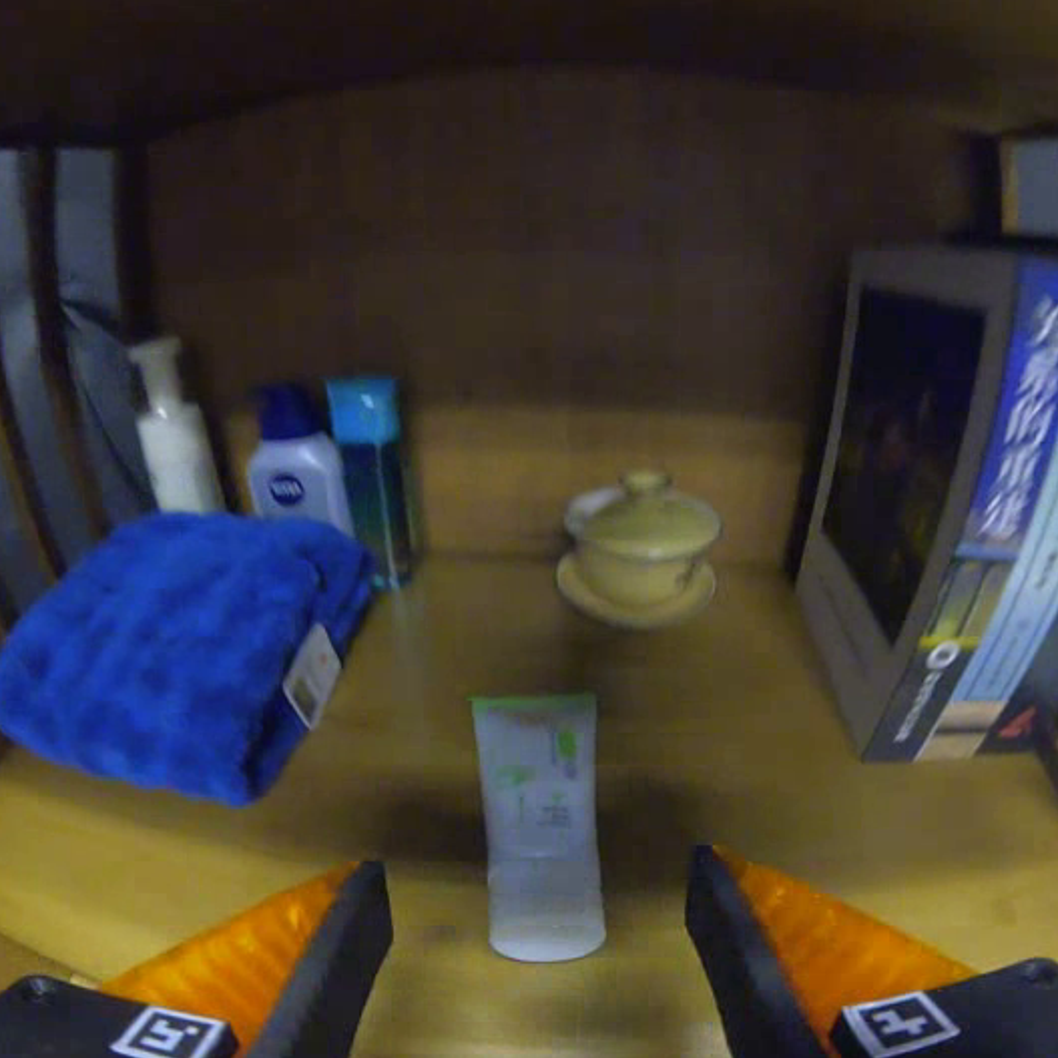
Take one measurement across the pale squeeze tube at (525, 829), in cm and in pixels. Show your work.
True size ≈ 4.3 cm
Edges: (485, 831), (597, 827)
Size in the image = √((597 − 485)² + (831 − 827)²) = 112 px
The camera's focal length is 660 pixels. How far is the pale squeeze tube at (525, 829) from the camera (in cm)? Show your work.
Depth = focal length × true size / size in the image = 660 × 4.3 / 112 = 25.3 cm
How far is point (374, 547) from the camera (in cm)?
40.3
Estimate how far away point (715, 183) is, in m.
0.279
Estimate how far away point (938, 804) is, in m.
0.247
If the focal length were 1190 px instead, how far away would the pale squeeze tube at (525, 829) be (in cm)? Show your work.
Depth = focal length × true size / size in the image = 1190 × 4.3 / 112 = 45.7 cm
